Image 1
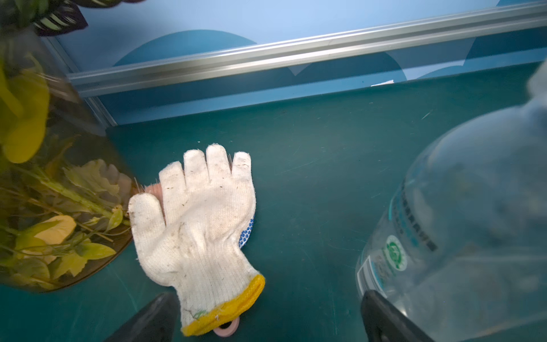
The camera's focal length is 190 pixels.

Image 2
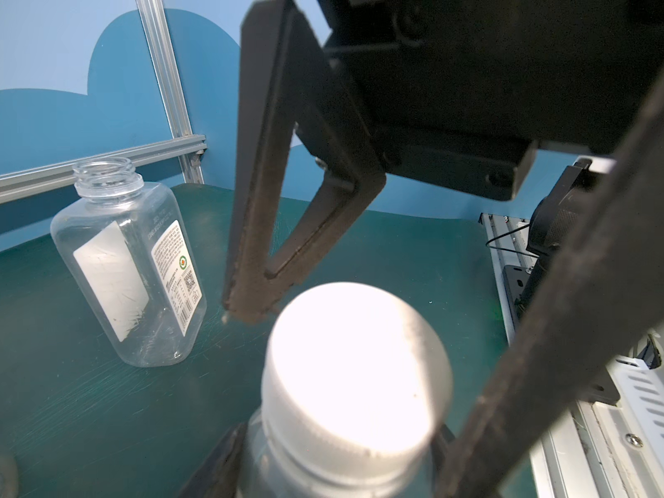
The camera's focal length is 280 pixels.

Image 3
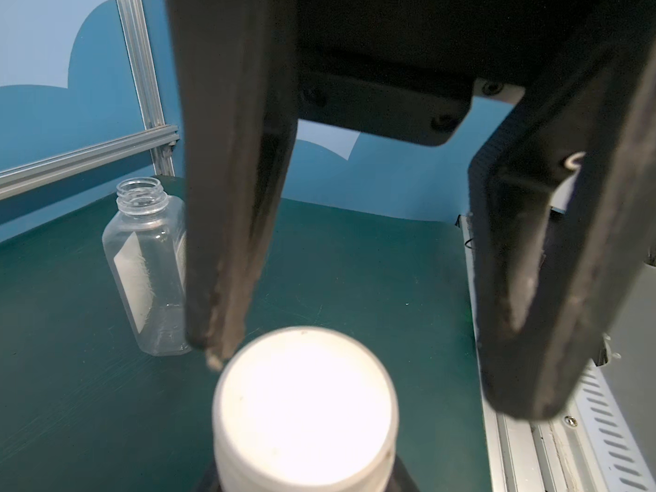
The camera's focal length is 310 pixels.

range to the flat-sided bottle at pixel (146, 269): 25.3cm.
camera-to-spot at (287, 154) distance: 9.2cm.
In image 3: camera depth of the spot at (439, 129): 9.9cm.
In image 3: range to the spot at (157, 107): 68.7cm.
